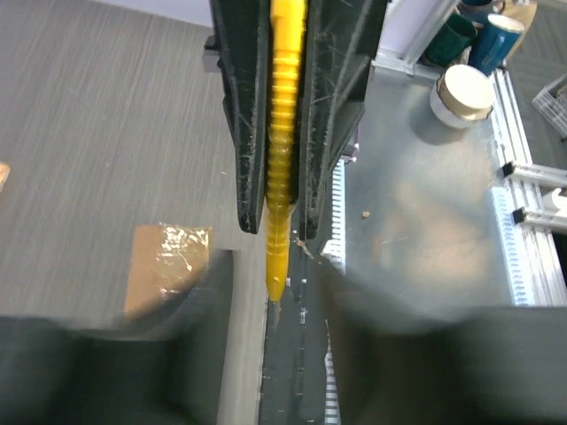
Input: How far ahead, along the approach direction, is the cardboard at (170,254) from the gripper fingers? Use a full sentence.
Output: Along the tool axis, the cardboard at (170,254) sits beyond the tool tip by 7.7 cm.
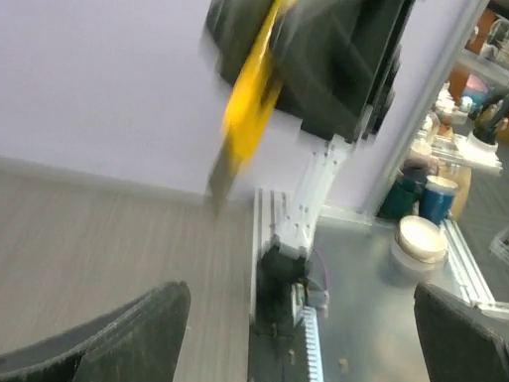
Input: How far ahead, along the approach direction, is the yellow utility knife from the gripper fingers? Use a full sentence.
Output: Along the tool axis, the yellow utility knife sits beyond the tool tip by 2.6 cm.
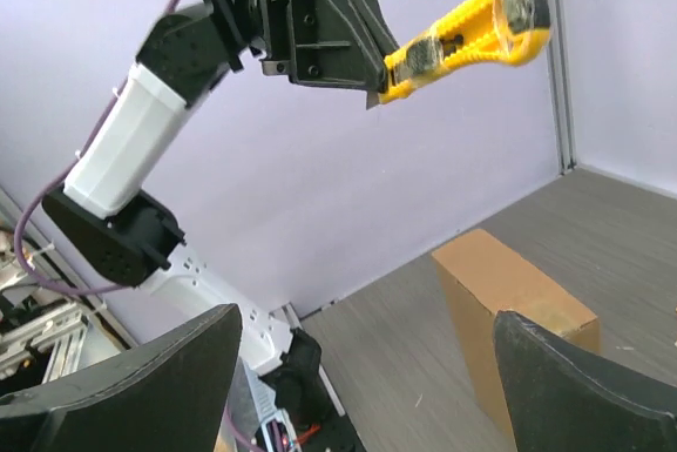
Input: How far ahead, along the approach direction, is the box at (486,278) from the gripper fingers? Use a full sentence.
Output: Along the tool axis, the box at (486,278) sits beyond the tool tip by 18.2 cm.
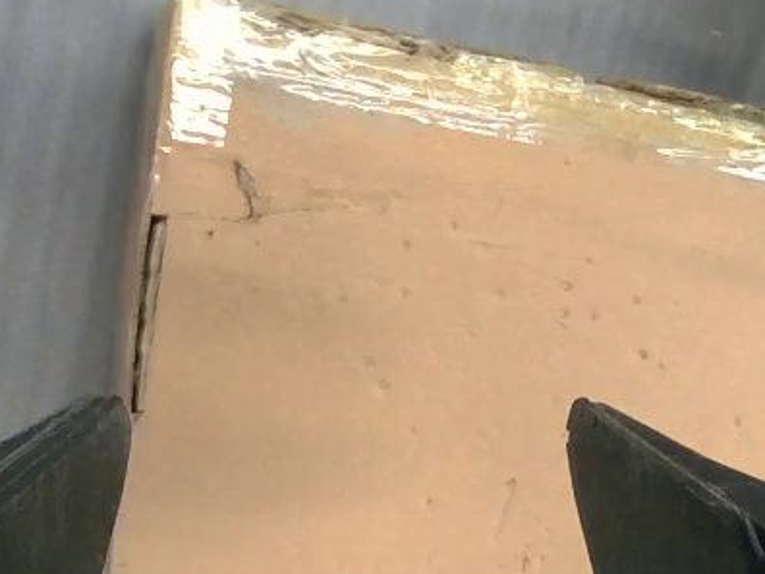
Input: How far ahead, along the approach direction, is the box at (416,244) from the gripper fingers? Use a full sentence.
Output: Along the tool axis, the box sits beyond the tool tip by 8.8 cm.
